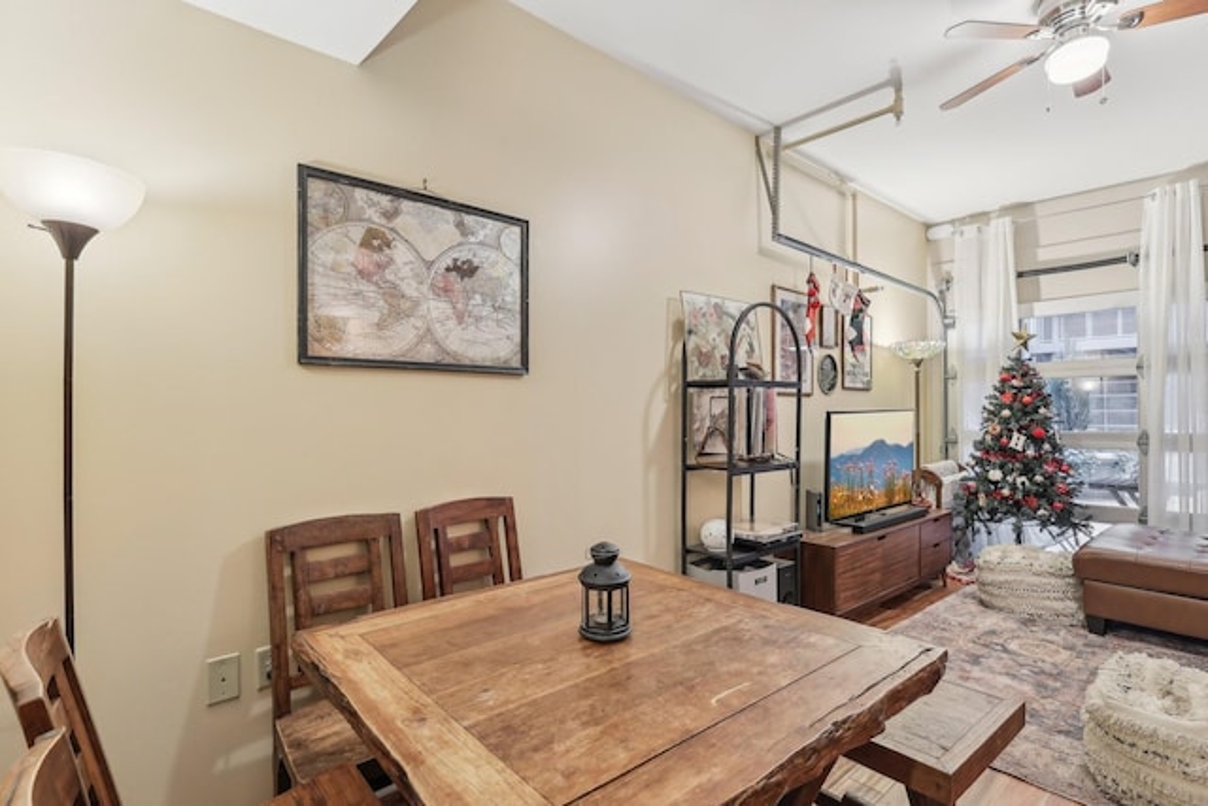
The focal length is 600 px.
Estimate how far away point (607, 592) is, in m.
1.364
